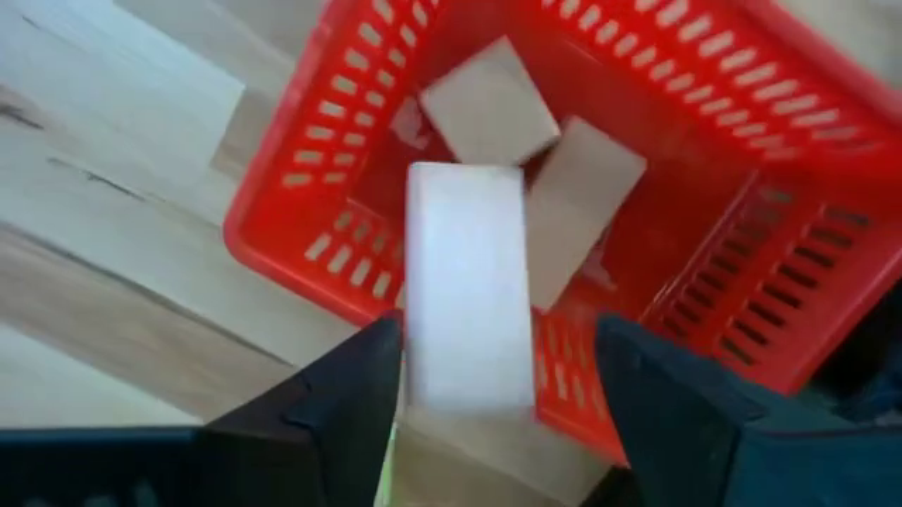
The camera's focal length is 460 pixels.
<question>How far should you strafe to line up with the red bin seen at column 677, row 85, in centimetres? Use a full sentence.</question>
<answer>The TCP must translate sideways to align with the red bin seen at column 677, row 85, by 5.8 cm right.</answer>
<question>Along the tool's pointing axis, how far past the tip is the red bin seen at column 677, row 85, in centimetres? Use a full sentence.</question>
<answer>The forward offset of the red bin seen at column 677, row 85 from the gripper's fingertips along the approach axis is 5.8 cm.</answer>
